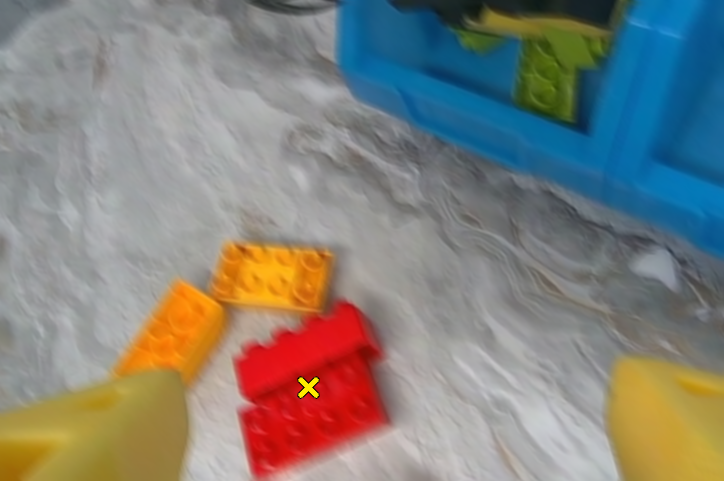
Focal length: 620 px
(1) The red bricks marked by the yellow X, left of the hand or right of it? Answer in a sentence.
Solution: Pretty sure it's left.
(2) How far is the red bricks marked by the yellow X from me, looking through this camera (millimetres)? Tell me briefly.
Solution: About 285 millimetres.
